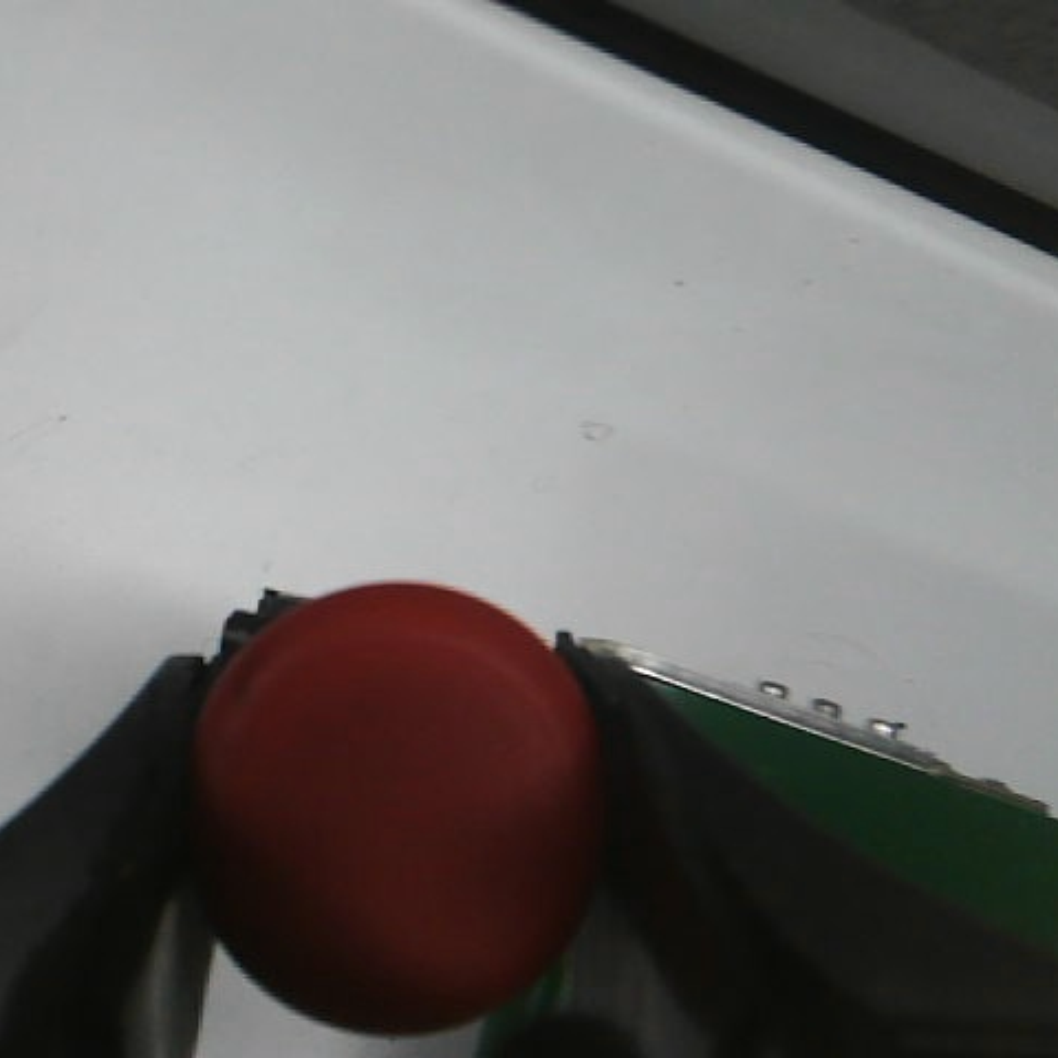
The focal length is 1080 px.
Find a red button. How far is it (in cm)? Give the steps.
Pixel: (395, 759)
Edges: (195, 808), (600, 808)
Size in pixels = 600 - 195 = 405 px
True size: about 3.7 cm
Depth = focal length * true size / size in pixels = 1080 * 3.7 / 405 = 9.9 cm
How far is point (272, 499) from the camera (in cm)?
30.0
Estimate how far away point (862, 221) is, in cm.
35.7
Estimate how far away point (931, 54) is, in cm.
29.5
